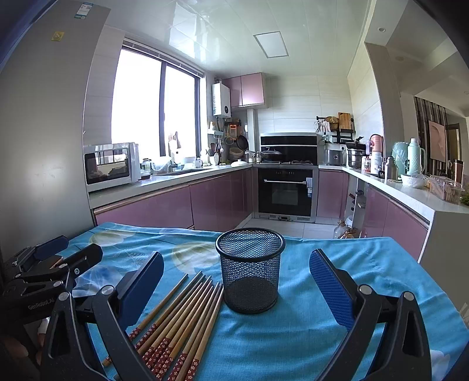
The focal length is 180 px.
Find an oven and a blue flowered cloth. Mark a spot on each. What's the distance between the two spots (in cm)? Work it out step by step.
Oven: at (287, 188), depth ≈ 233.8 cm
Blue flowered cloth: at (289, 341), depth ≈ 15.8 cm
Offset across the image ≈ 72.6 cm
Depth offset = 233.8 - 15.8 = 218.0 cm
Straight-line distance = √(offset across the image² + depth offset²) = √(72.6² + 218.0²) = 229.8 cm
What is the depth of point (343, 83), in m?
2.008
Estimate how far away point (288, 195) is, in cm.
236.3
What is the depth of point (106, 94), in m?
0.962
